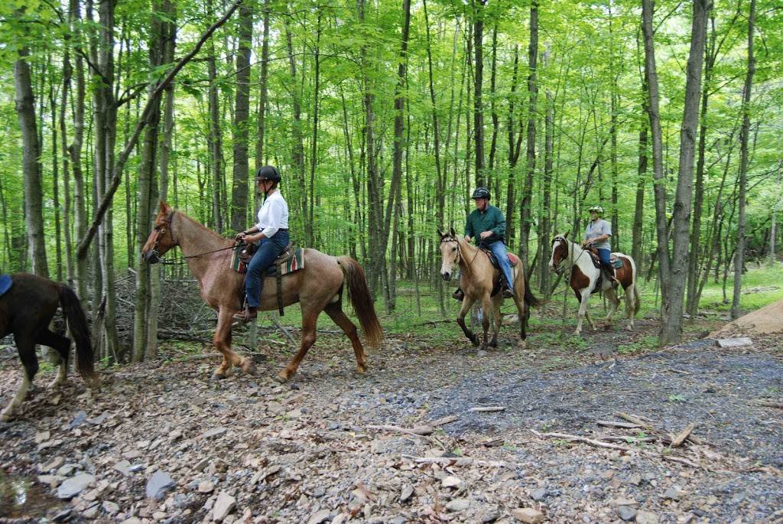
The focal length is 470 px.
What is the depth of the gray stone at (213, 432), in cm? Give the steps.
Edge pixels: (202, 436), (227, 430)
Actual span ≈ 26.3 cm
Span in the image = √((227 - 202)² + (436 - 430)²) = 26 px
Depth = focal length · actual span / span in the image = 470 · 26.3 / 26 = 475.4 cm
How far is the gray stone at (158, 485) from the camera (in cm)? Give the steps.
Edge pixels: (146, 496), (169, 474)
Actual span ≈ 28.6 cm
Span in the image = √((169 - 146)² + (496 - 474)²) = 32 px
Depth = focal length · actual span / span in the image = 470 · 28.6 / 32 = 420.1 cm
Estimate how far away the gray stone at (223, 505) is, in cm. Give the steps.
Edge pixels: (228, 493), (214, 522)
Actual span ≈ 24.5 cm
Span in the image = √((228 - 214)² + (522 - 493)²) = 32 px
Depth = focal length · actual span / span in the image = 470 · 24.5 / 32 = 359.8 cm
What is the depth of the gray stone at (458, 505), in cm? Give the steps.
Edge pixels: (445, 507), (470, 502)
Actual span ≈ 17.7 cm
Span in the image = √((470 - 445)² + (507 - 502)²) = 25 px
Depth = focal length · actual span / span in the image = 470 · 17.7 / 25 = 332.8 cm
